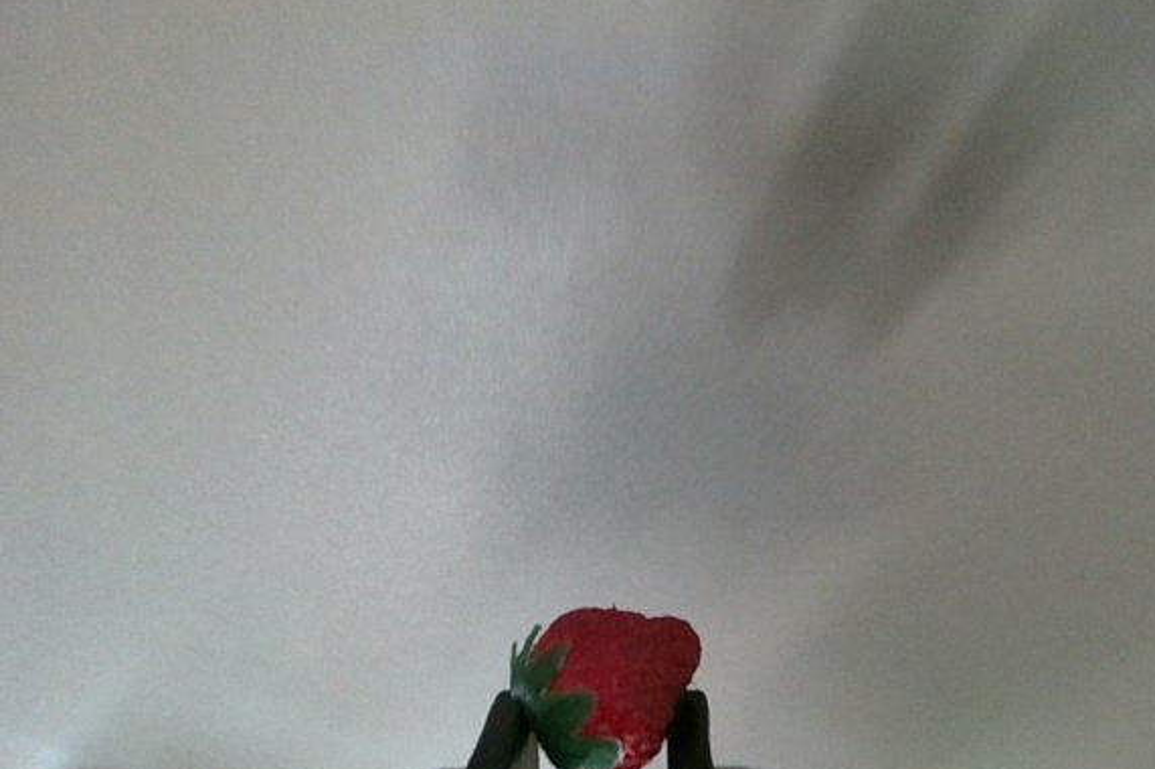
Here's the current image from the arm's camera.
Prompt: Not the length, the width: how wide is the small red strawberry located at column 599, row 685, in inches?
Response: 1.5 in

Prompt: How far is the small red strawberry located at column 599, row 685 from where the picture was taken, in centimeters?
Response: 14.2 cm

